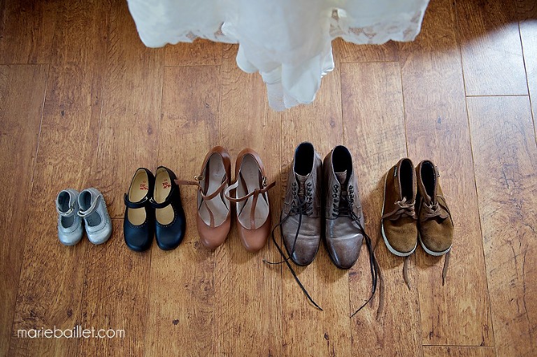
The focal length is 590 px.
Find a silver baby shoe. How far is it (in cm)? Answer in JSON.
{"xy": [68, 217], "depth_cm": 141.3}
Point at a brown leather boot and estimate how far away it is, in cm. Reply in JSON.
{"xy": [303, 206], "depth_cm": 136.3}
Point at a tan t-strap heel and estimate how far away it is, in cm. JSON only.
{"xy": [212, 198], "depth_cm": 138.0}
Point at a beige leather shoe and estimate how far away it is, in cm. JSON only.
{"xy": [251, 200], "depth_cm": 141.7}
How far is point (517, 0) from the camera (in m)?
1.573
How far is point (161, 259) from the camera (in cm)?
140.8
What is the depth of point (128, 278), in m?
1.399
